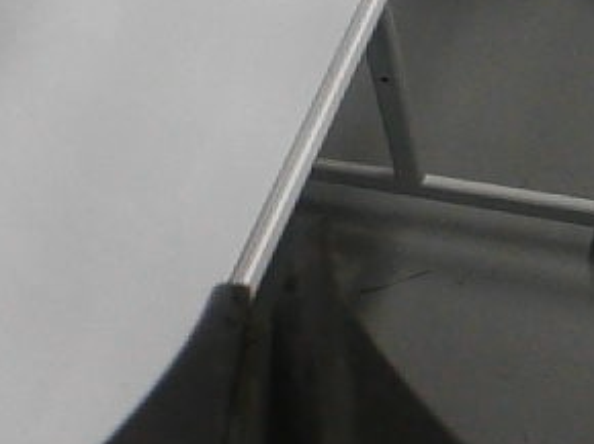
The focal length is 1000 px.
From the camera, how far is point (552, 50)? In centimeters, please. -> 160.5
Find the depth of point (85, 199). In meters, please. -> 0.465
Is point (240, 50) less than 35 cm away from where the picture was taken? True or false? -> false
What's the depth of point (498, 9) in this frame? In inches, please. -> 66.5
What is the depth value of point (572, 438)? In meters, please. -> 1.222
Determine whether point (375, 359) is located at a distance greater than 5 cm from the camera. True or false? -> true
